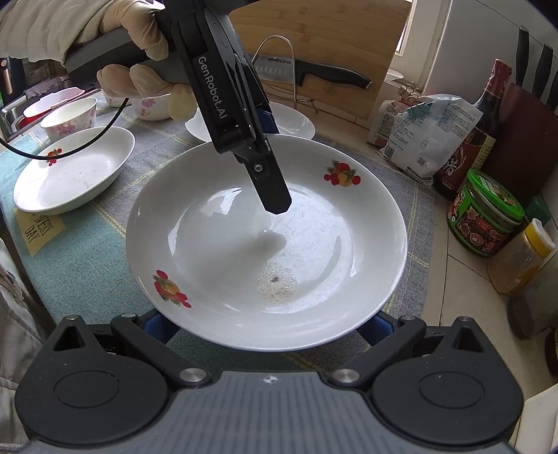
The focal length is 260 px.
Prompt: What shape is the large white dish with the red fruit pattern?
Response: Round

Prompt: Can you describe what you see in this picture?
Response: A black robotic gripper is at a large white dish with red fruit decorations on a kitchen counter, with more dishes, a wooden board, knives, a bottle and jars around it.

Prompt: Depth reading at the spot located at (277,292) in centimetres? No need to be exact. Answer in a sentence.
Response: Its depth is about 14 centimetres.

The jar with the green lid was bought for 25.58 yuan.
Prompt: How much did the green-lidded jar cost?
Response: 25.58 yuan

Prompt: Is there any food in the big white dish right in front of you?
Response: No, the dish has no food in it.

